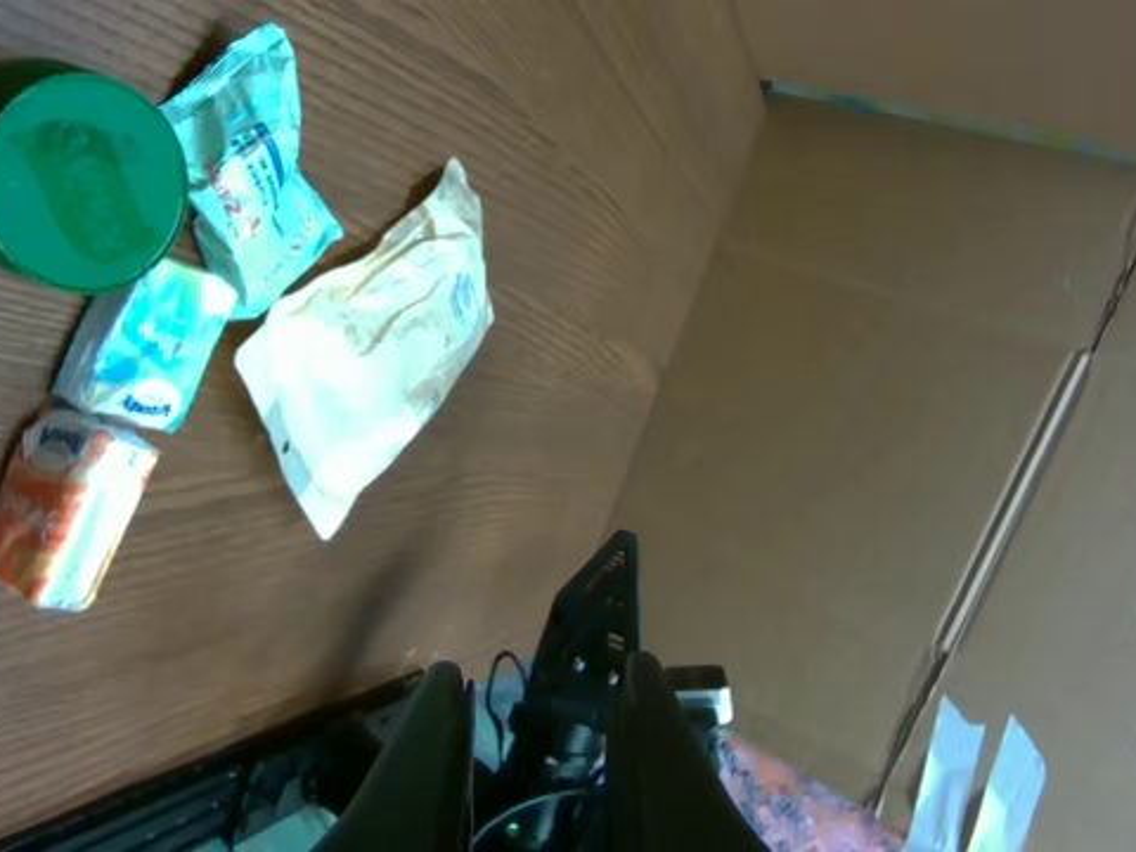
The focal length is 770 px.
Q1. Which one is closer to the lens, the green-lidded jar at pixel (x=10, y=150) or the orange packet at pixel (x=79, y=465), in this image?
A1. Looks like the green-lidded jar.

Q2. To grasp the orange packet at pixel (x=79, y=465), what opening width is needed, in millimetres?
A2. I'd estimate 54 mm.

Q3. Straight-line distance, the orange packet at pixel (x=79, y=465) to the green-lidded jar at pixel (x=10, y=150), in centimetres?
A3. I get 14.0 cm.

